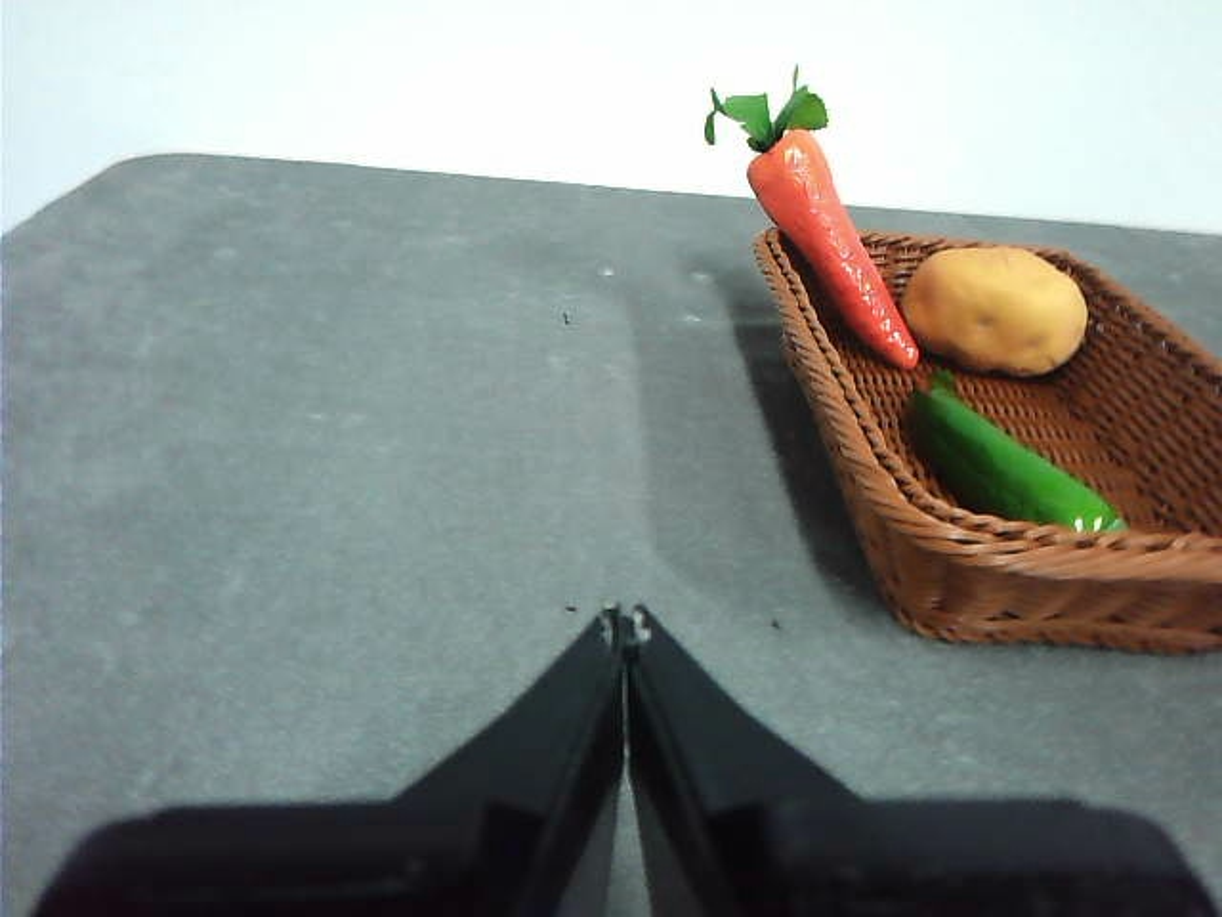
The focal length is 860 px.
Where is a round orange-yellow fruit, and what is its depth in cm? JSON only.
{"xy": [991, 308], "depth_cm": 44.1}
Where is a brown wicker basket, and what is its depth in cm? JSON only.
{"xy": [991, 562], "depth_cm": 25.3}
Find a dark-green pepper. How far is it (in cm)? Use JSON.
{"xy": [1003, 467], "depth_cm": 33.6}
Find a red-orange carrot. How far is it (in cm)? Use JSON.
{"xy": [831, 239], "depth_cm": 45.8}
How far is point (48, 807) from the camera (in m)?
0.221
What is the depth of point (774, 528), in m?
0.356
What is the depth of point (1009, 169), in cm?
76.4
